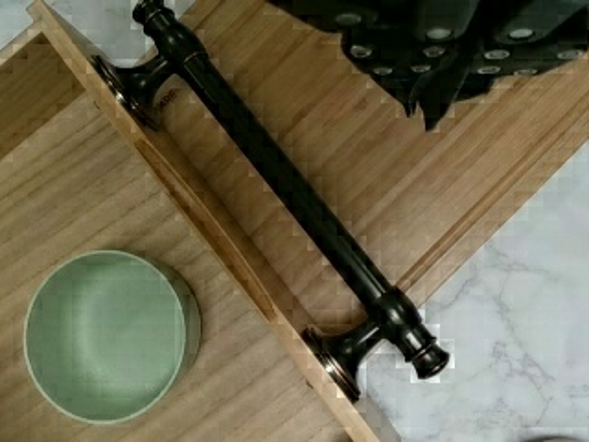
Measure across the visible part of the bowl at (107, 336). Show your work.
Real size ≈ 11.5 cm
Opposite edges: (51, 274), (166, 390)
Size in pixels = √((166 − 51)² + (390 − 274)²) = 163 px
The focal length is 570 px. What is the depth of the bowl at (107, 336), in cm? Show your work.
Distance = focal length × real size ÷ size in pixels = 570 × 11.5 ÷ 163 = 40.2 cm
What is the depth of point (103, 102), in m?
0.354
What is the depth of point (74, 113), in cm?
44.5
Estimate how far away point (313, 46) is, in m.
0.455
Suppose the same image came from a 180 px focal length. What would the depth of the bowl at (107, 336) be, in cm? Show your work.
Distance = focal length × real size ÷ size in pixels = 180 × 11.5 ÷ 163 = 12.7 cm
